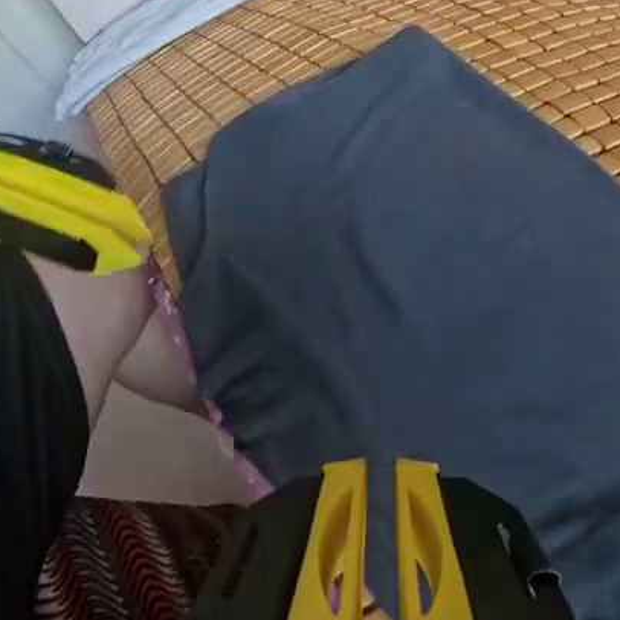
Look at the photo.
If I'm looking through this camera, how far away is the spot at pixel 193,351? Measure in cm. 34.9 cm
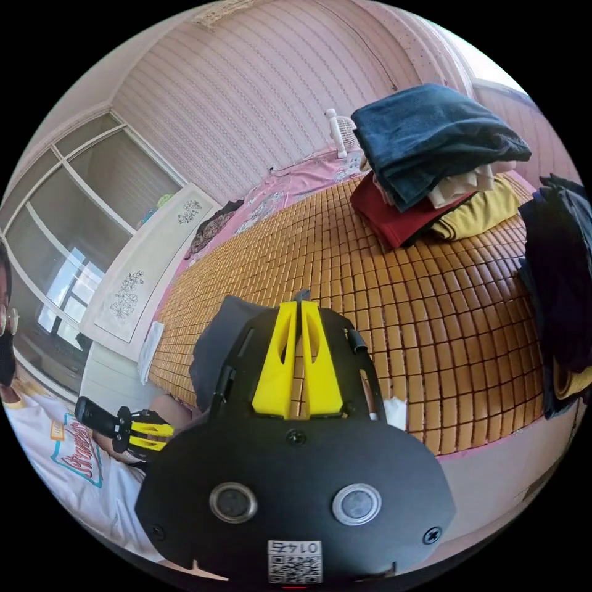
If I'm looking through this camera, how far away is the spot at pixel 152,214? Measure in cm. 147.4 cm
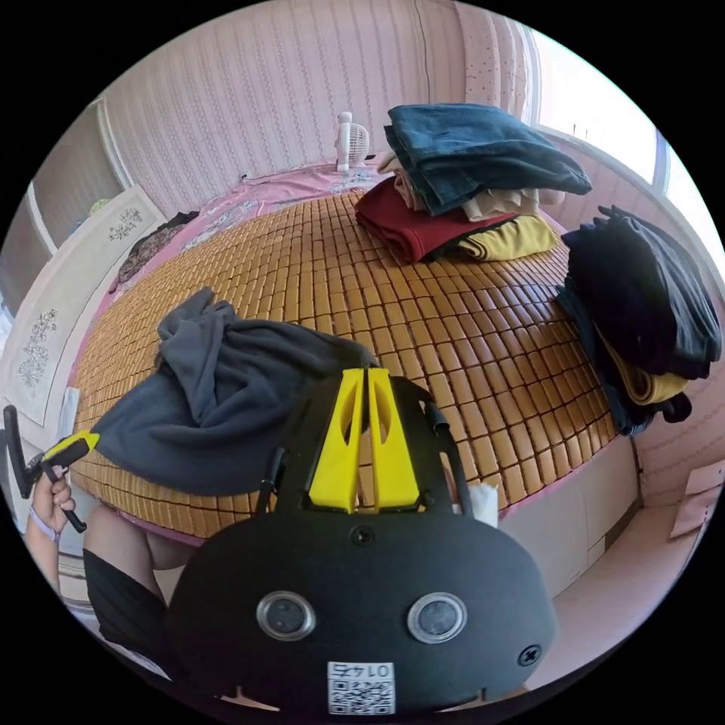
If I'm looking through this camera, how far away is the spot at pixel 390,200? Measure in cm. 36.3 cm
